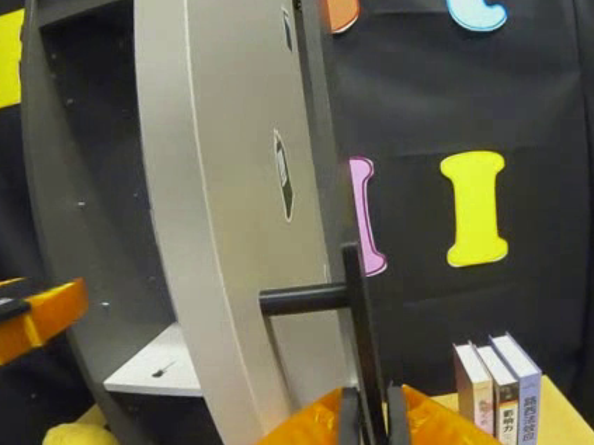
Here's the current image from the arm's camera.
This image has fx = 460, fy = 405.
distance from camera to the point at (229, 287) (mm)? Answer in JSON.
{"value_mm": 106}
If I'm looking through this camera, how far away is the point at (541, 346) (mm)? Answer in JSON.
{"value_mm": 1127}
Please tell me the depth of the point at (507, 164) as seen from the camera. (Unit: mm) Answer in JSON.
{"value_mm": 1071}
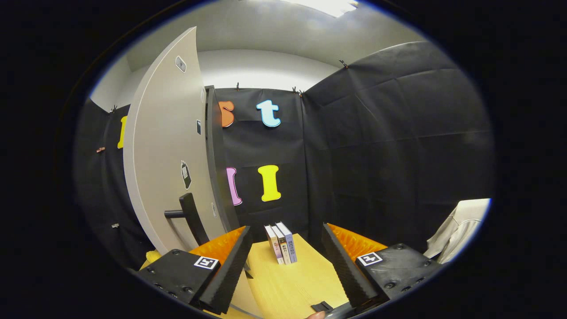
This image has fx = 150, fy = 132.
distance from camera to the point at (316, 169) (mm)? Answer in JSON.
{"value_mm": 1193}
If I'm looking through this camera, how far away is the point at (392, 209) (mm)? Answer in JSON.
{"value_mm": 549}
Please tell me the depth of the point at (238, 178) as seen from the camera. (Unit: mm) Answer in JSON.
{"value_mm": 1027}
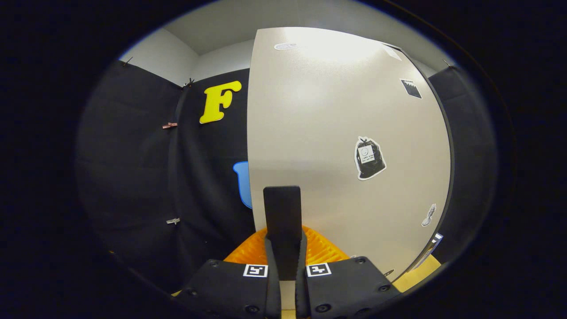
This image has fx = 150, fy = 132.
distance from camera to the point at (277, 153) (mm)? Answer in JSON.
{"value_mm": 175}
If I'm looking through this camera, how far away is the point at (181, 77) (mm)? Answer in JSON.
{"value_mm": 667}
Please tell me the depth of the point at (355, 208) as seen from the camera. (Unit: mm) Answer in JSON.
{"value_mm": 172}
